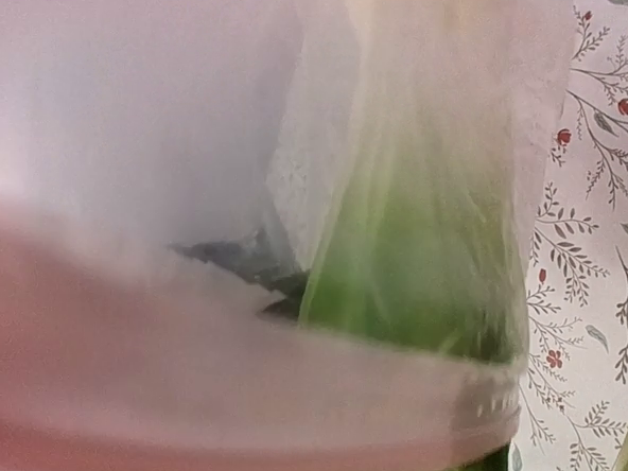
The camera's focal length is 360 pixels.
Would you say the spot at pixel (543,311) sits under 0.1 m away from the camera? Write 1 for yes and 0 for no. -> 0
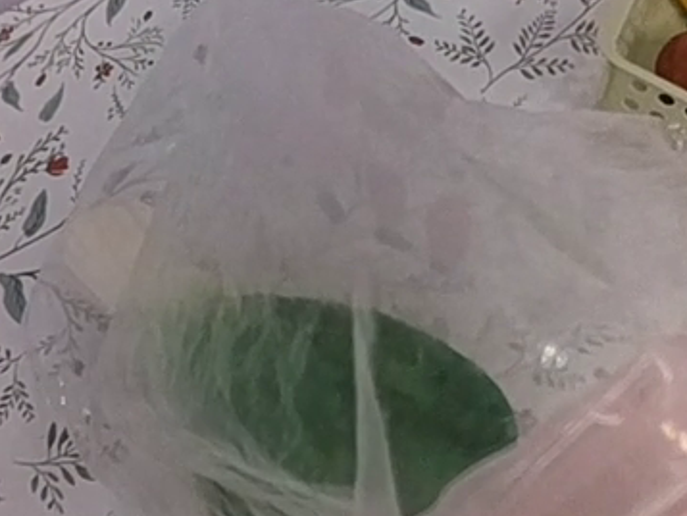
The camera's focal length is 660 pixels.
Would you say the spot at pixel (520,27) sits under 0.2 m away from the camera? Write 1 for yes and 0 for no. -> 0
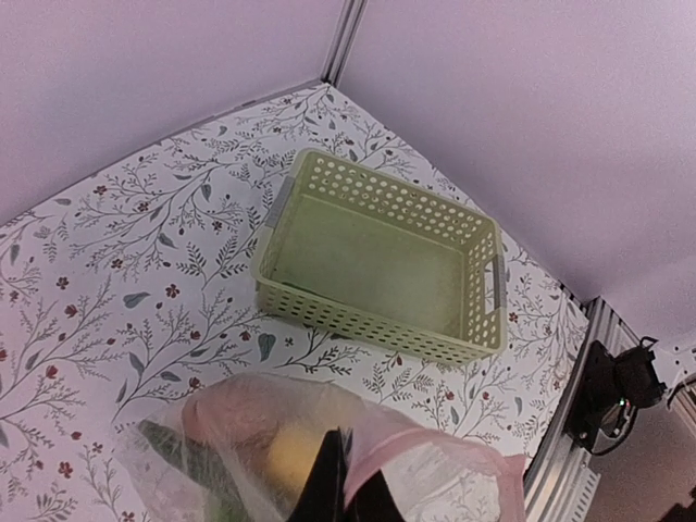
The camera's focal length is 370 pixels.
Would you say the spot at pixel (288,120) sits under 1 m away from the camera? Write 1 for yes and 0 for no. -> 1
